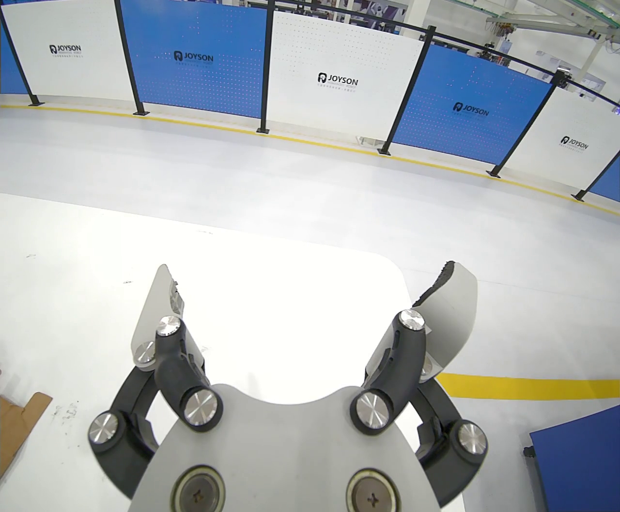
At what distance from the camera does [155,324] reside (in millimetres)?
92

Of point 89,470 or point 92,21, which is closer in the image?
point 89,470

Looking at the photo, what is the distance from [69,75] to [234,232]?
131.87 inches

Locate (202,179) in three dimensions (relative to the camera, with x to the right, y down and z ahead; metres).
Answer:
(-0.684, -0.534, 1.732)

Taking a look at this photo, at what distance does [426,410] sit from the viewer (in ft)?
0.261

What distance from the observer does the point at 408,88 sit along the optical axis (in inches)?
81.43

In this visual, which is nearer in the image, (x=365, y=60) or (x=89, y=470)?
(x=89, y=470)

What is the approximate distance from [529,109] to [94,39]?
4322 mm

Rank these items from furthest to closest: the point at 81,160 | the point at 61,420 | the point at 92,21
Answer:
the point at 92,21 > the point at 81,160 > the point at 61,420

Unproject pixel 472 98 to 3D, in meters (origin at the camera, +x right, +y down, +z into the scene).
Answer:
(1.758, -1.506, 2.081)

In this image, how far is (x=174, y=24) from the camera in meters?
1.862

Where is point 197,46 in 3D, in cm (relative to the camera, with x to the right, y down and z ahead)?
(-84.7, -183.7, 197.3)

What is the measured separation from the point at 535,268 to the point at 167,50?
3554mm

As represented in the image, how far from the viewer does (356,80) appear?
6.739ft

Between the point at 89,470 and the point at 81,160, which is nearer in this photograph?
the point at 89,470

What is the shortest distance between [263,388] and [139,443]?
218mm

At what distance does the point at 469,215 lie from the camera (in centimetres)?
191.4

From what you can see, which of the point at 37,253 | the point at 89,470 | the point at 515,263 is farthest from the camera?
the point at 515,263

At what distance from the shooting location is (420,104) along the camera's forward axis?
217.1 cm

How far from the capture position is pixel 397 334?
0.082m

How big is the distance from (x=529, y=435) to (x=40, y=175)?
311.9 cm

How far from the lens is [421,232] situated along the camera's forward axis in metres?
1.660

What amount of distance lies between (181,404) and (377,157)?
9.161 feet
